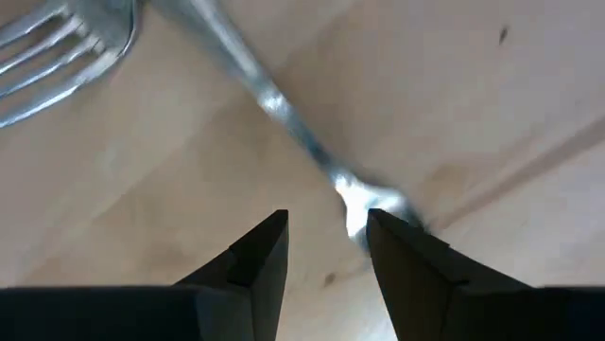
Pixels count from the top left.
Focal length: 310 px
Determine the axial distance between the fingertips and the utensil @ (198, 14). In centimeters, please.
2.1 cm

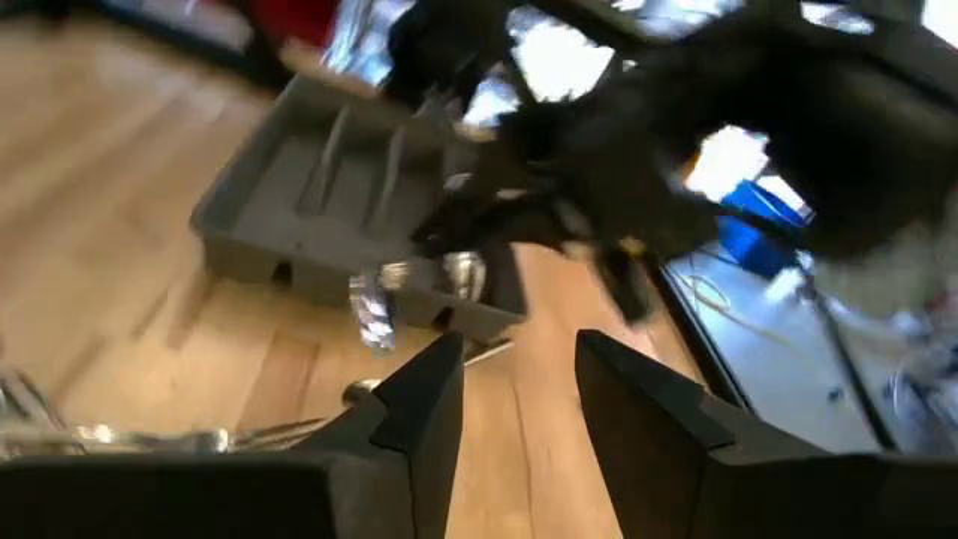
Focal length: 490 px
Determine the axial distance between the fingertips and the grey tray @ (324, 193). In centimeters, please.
36.8 cm

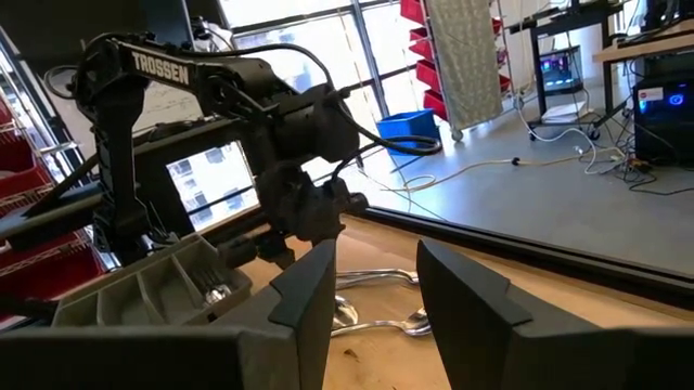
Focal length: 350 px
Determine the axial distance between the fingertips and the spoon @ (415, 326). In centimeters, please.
18.2 cm

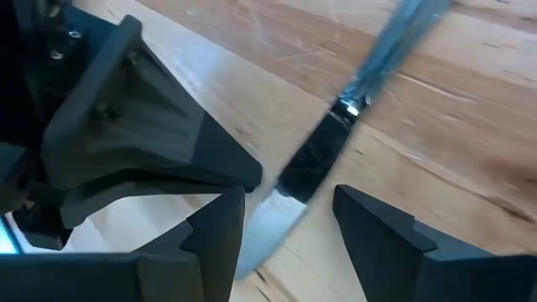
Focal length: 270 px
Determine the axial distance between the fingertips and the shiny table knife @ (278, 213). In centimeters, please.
0.7 cm

